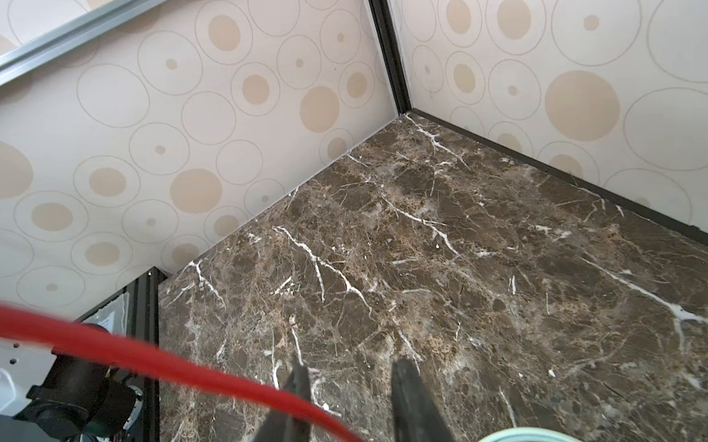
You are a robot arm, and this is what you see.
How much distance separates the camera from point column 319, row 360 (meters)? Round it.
0.45 m
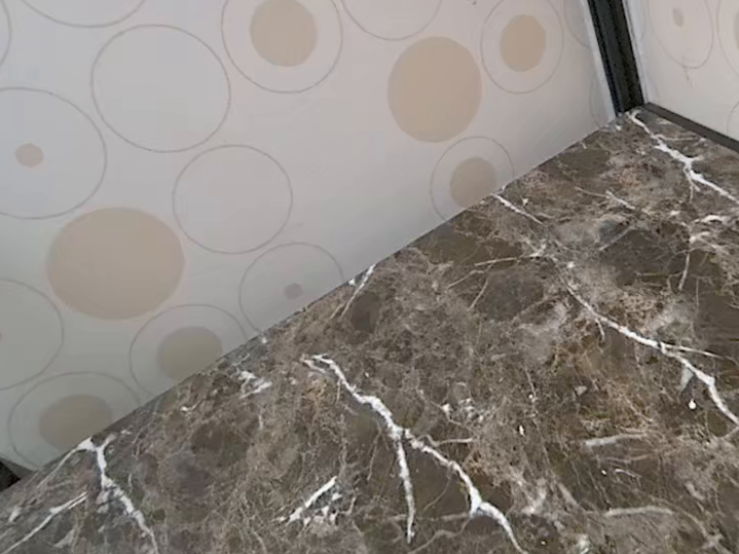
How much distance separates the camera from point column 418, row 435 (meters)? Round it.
0.53 m
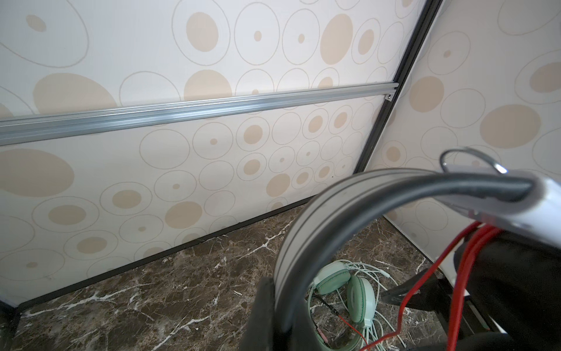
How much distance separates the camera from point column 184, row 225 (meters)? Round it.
0.63 m
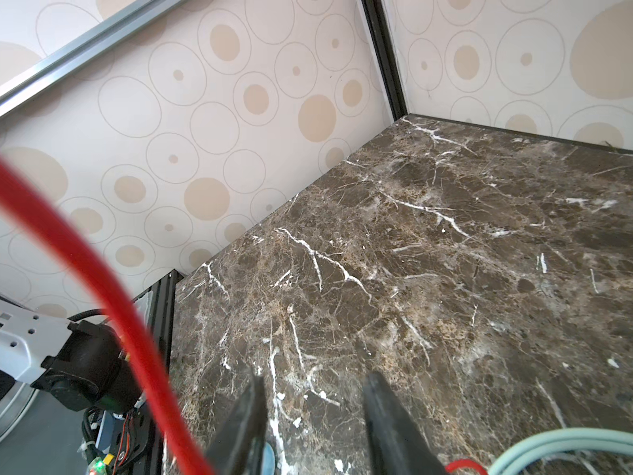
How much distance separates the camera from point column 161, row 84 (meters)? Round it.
0.53 m
